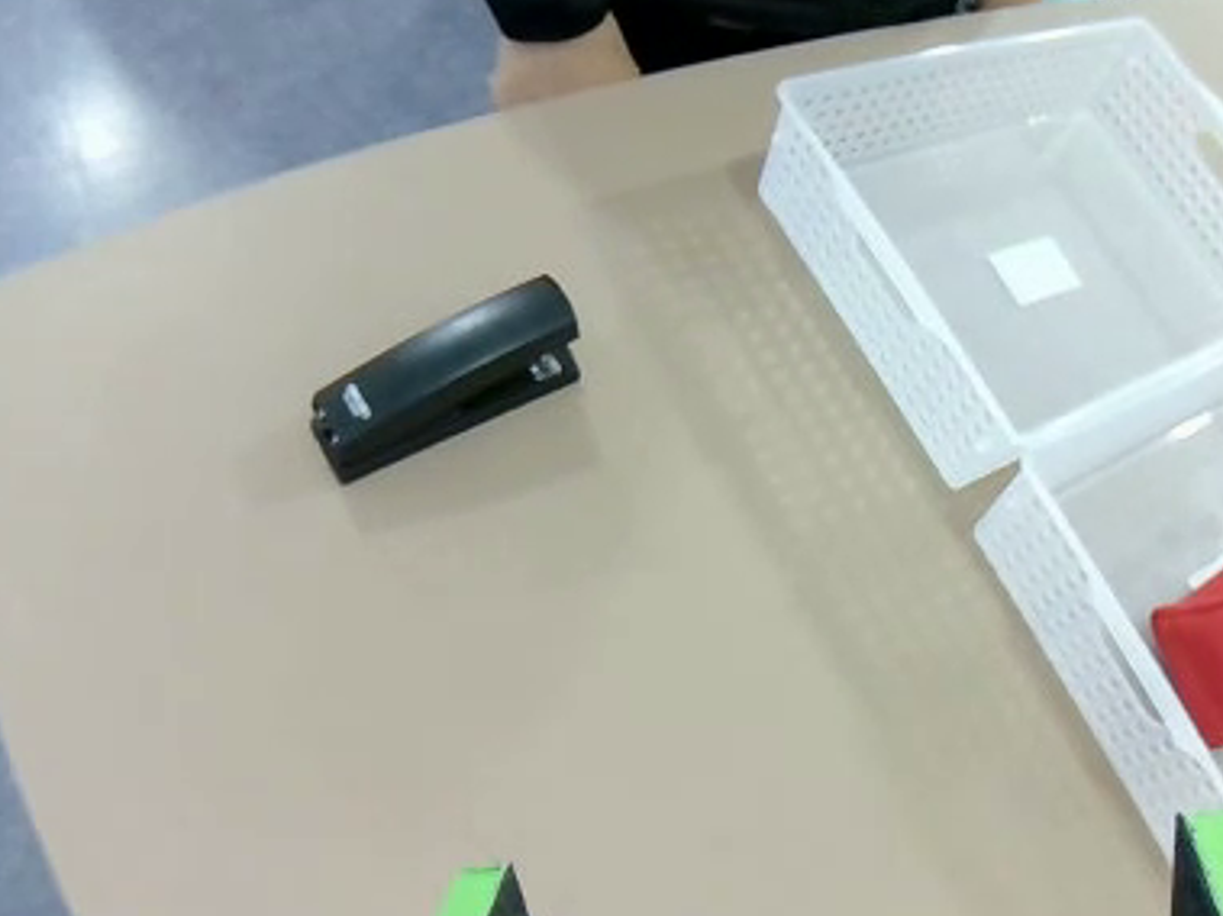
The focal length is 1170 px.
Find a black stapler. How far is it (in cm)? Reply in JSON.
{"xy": [498, 356], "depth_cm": 46.8}
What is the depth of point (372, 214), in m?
0.53
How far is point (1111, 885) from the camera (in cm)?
50.9
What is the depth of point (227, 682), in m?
0.43
